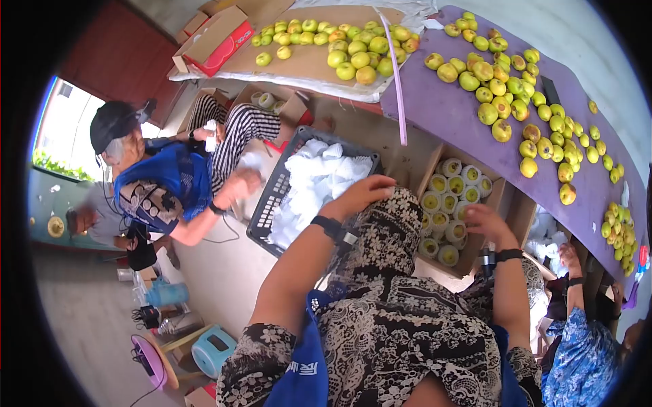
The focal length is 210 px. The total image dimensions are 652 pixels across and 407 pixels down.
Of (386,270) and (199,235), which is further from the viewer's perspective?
(199,235)

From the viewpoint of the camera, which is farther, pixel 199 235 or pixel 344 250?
pixel 199 235

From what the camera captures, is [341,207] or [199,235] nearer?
[341,207]

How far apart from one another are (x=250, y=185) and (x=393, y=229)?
442 millimetres

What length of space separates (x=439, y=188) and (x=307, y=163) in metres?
0.51

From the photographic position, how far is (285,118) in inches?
35.00

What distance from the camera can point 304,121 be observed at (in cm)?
97.7

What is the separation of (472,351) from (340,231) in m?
0.34

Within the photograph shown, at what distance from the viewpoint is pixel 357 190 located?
44.9 cm

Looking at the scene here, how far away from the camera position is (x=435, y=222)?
730mm

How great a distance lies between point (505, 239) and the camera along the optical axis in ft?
1.24

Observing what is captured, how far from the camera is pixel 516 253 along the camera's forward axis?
35.2cm

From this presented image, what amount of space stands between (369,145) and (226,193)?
67.2cm

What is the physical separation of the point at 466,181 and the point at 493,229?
1.128 ft

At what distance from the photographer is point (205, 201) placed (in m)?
0.70

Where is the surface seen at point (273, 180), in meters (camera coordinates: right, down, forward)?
(-0.273, -0.112, 0.749)

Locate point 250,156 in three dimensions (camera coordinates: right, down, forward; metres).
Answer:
(-0.314, -0.178, 0.621)

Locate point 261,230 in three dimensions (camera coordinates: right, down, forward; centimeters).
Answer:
(-34.3, 8.3, 79.5)

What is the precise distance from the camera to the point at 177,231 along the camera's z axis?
1.749ft

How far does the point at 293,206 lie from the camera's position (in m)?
0.85

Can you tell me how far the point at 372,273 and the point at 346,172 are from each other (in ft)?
1.32
